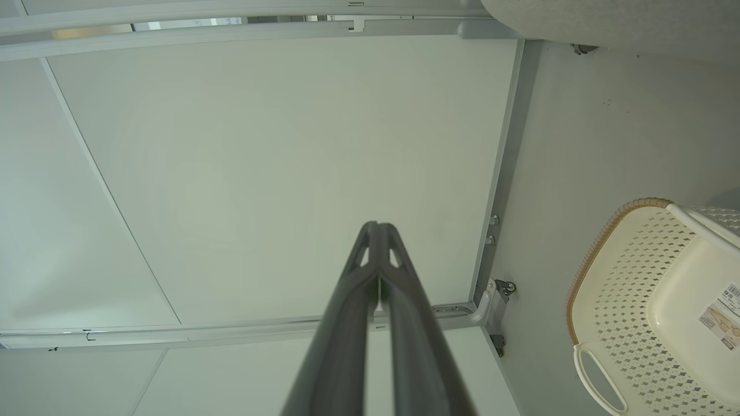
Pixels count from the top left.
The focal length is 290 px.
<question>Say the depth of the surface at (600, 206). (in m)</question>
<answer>0.572 m</answer>
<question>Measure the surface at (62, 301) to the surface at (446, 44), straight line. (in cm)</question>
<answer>156.4 cm</answer>
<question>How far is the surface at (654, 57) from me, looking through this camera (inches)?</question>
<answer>17.2 in</answer>
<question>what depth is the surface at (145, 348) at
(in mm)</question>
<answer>972 mm</answer>
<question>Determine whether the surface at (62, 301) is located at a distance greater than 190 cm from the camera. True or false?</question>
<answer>False</answer>
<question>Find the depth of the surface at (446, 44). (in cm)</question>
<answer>69.3 cm</answer>
